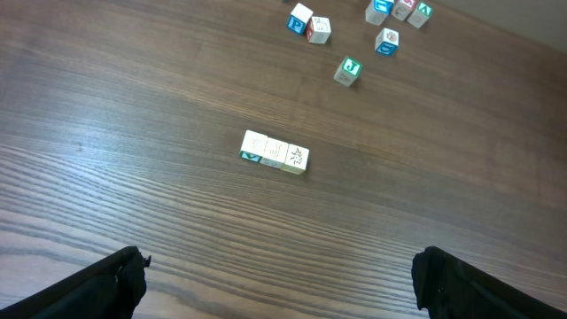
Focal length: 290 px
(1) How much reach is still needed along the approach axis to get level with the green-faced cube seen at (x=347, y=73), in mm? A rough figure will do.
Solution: The green-faced cube seen at (x=347, y=73) is 402 mm ahead.
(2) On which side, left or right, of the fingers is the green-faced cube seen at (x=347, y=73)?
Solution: right
